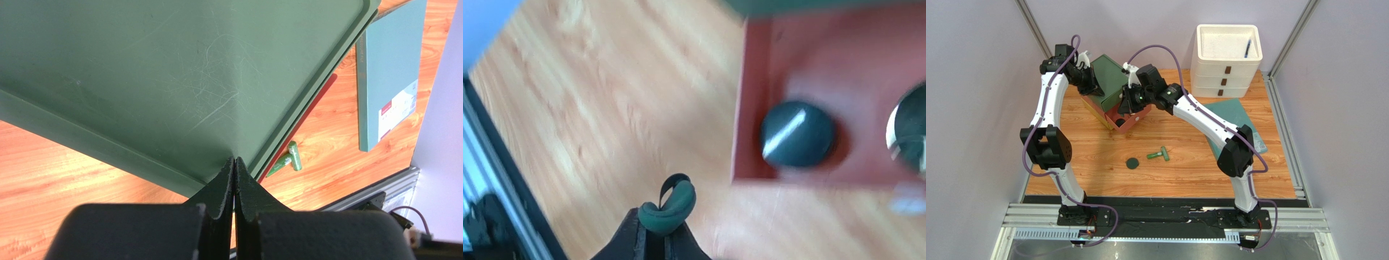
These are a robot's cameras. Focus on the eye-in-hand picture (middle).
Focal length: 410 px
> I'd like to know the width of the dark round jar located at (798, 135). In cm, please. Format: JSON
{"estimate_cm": 4.6}
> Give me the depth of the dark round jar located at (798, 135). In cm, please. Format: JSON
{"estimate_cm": 25.0}
